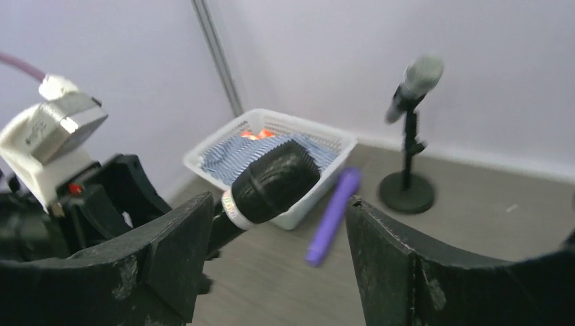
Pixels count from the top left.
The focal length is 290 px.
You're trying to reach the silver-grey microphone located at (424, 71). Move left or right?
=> I'm going with right.
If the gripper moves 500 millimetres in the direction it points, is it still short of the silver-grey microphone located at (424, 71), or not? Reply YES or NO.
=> NO
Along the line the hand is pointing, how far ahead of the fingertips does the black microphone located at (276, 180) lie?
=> 42 millimetres forward.
